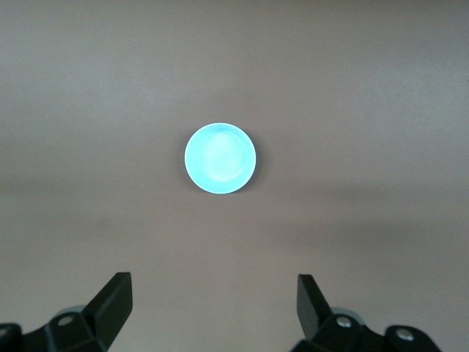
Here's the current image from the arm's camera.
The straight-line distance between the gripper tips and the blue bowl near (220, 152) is 36.2 cm.
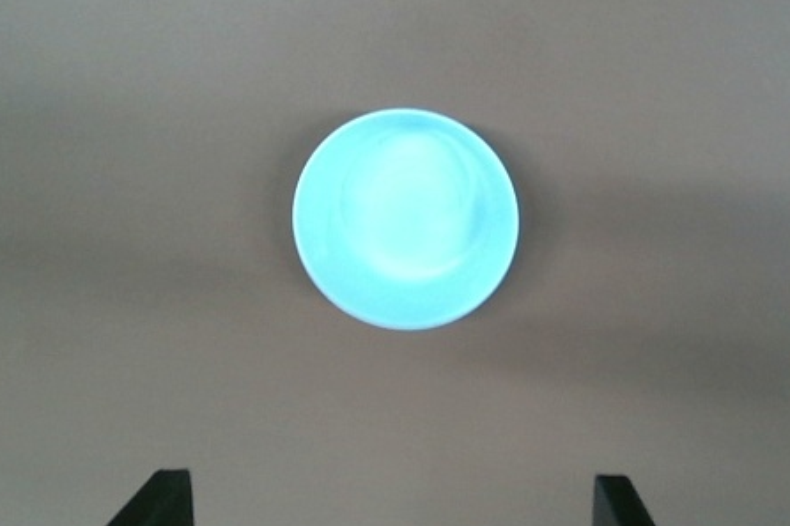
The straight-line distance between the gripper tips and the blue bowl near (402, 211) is 24.7 cm.
